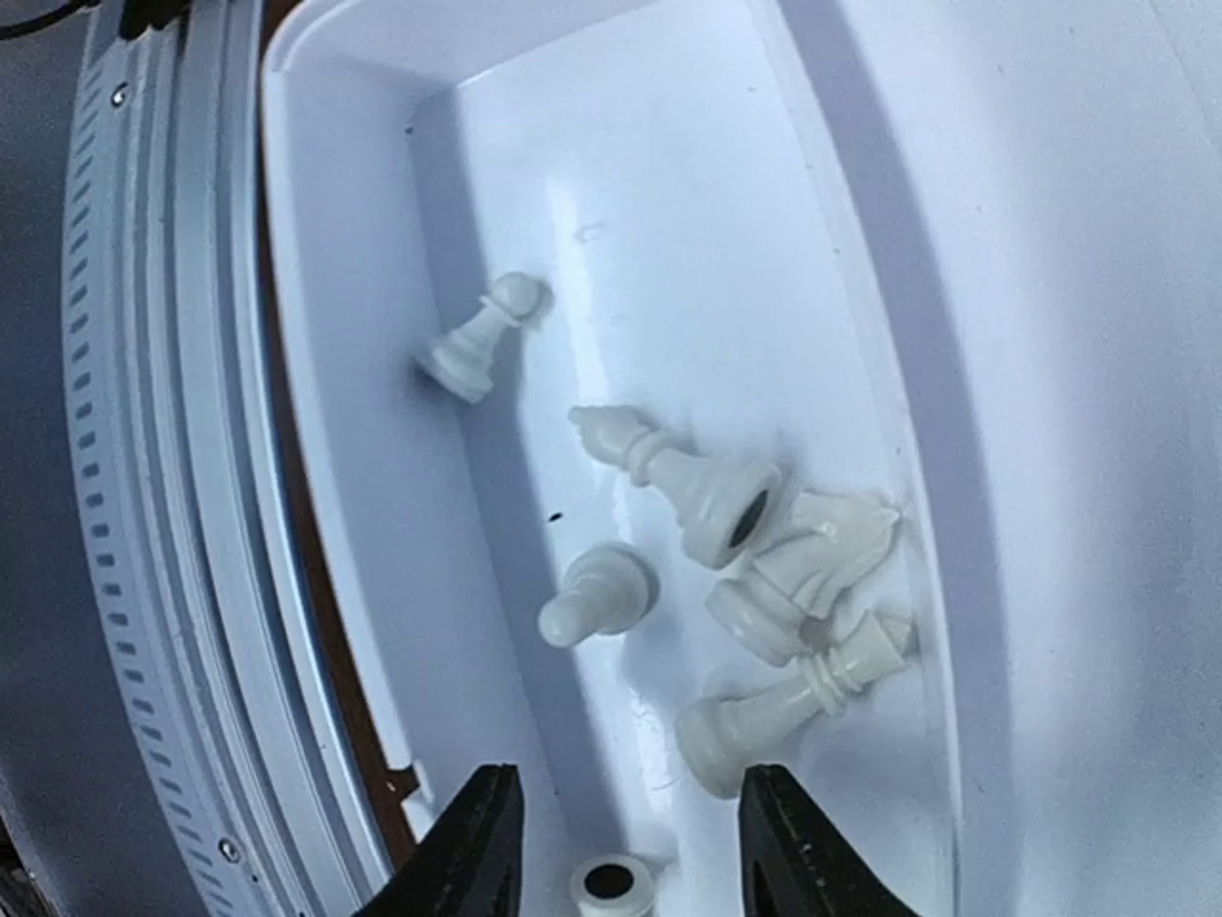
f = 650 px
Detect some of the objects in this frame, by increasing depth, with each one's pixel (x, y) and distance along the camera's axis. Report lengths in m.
1. white chess knight: [827, 545]; 0.098 m
2. white chess pawn: [718, 503]; 0.099 m
3. white plastic tray: [667, 167]; 0.107 m
4. white chess pawn: [718, 740]; 0.111 m
5. white chess pawn: [461, 360]; 0.111 m
6. white chess pawn: [608, 589]; 0.112 m

